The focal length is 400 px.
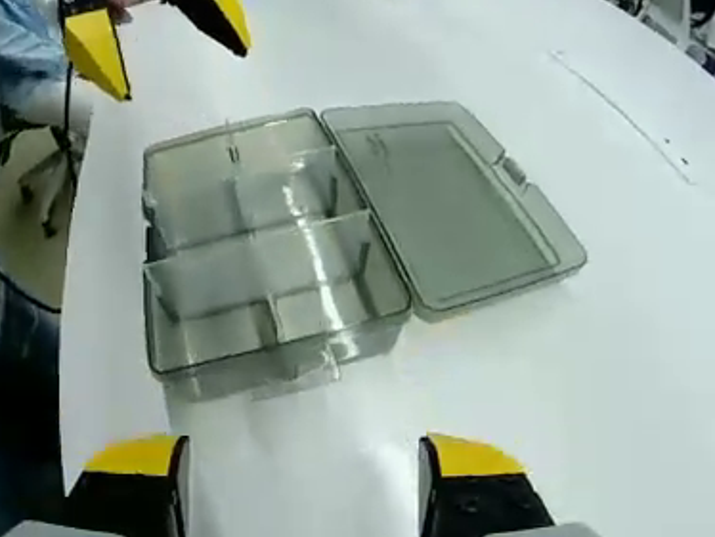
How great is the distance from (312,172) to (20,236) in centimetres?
159.2

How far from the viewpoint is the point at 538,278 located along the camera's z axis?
20.3 cm

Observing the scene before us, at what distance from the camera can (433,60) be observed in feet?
1.33

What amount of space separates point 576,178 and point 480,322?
6.91 inches

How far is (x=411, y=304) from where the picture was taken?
6.77 inches

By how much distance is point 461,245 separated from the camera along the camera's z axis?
24.1 cm

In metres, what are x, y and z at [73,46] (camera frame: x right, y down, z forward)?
(-0.117, -0.096, 0.120)

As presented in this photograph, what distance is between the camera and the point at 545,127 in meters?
0.34

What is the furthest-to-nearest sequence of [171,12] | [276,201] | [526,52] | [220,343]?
[171,12], [526,52], [276,201], [220,343]

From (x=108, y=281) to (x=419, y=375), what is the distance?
0.20 m

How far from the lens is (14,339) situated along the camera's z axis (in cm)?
26.8

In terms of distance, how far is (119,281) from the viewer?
22.3cm

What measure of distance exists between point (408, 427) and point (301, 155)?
15.5 cm

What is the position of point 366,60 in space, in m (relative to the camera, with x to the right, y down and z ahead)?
(0.017, -0.225, 0.398)

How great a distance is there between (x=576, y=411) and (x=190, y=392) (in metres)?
0.21

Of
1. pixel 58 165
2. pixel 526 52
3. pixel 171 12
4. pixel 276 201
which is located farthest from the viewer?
pixel 58 165

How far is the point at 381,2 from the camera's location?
1.733 ft

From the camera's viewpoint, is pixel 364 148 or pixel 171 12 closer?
pixel 364 148

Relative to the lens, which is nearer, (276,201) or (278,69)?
(276,201)

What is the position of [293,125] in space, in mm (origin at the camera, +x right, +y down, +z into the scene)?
(-41, -97, 258)

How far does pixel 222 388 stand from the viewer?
0.621 ft

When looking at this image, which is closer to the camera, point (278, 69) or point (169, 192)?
point (169, 192)

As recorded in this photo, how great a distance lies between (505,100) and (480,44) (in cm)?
14.4
